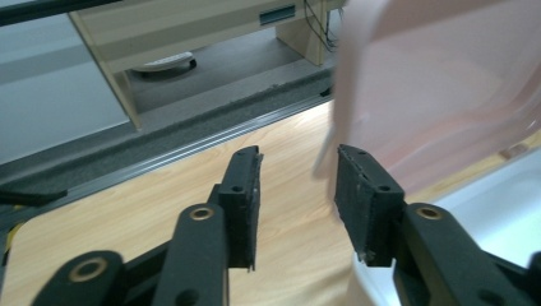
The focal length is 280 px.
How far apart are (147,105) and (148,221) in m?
1.40

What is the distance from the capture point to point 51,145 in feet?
4.33

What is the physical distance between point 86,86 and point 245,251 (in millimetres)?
1442

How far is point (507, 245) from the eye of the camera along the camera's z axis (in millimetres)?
291

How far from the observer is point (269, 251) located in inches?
12.78

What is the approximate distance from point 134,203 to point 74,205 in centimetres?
9.1

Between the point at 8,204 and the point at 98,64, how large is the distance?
2.153ft

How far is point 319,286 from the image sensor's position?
0.29 meters

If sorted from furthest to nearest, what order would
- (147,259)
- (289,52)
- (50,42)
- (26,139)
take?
(289,52), (26,139), (50,42), (147,259)

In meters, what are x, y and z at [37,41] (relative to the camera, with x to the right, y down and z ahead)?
(-0.891, -0.427, 1.050)

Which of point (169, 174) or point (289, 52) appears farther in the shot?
point (289, 52)

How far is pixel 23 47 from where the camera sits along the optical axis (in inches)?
41.13

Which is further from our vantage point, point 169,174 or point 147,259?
point 169,174

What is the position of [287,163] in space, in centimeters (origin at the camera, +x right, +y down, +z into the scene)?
(2.6, 1.6, 42.1)

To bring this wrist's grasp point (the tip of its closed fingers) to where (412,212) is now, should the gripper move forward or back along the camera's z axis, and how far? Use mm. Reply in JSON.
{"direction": "back", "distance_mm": 45}

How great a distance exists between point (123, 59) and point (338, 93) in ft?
4.41

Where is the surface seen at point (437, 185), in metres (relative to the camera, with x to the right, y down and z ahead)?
(0.221, 0.043, 0.366)

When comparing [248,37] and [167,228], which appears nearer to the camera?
[167,228]

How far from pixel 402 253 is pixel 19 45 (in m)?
1.44

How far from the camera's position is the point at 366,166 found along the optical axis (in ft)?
0.28

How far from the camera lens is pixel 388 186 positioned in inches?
2.92

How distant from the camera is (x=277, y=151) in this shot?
17.38 inches

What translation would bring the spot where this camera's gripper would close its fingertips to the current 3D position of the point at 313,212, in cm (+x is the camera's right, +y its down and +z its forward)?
(4.5, 6.9, 24.4)

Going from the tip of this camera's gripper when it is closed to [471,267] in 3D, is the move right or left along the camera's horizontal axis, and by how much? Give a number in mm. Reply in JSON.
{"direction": "right", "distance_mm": 28}

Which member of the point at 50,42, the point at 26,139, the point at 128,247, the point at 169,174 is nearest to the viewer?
the point at 128,247

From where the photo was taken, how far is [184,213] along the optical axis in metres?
0.07

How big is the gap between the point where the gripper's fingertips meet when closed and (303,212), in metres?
0.26
